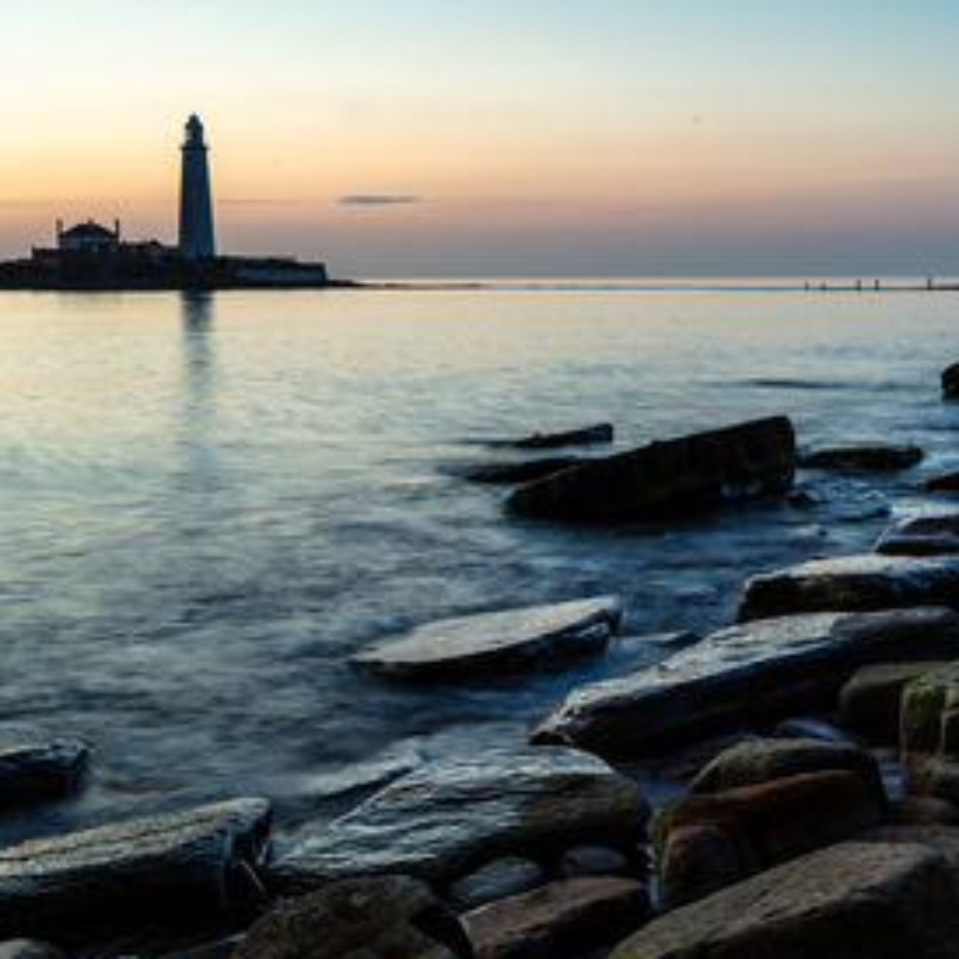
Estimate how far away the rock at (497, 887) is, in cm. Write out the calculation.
Edge pixels: (449, 898), (542, 865)
Physical span ≈ 29.1 cm
Span in the image = √((542 - 449)² + (898 - 865)²) = 99 px
Focal length ≈ 1390 px
Depth = focal length · physical span / span in the image = 1390 · 29.1 / 99 = 408.6 cm
